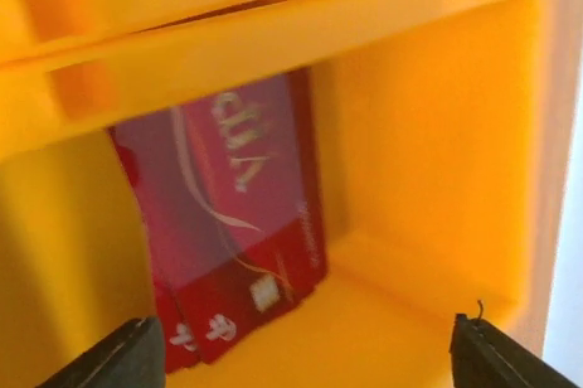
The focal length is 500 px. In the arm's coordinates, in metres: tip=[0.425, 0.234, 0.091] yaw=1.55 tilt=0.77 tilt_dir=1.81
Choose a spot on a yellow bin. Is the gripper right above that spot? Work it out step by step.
Yellow bin: pixel (25, 266)
Where the gripper would land: (173, 255)
Error right in the image: about -0.031 m
Error up in the image: about -0.003 m
Image right, in the arm's axes = (cos(yaw), sin(yaw)) = (cos(1.55), sin(1.55)) = (0.021, 1.000)
Image up, in the arm's axes = (-sin(yaw), cos(yaw)) = (-1.000, 0.021)
Move = error right * image right + error up * image up = -0.031 * (0.021, 1.000) + (-0.003) * (-1.000, 0.021) = (0.002, -0.031) m
New position = tip + move = (0.425, 0.234) + (0.002, -0.031) = (0.427, 0.203) m
Distance to move = sqrt(0.002^2 + (-0.031)^2) = 0.031 m
Lined up (within 0.02 m)? 0.031 >= 0.02, so no
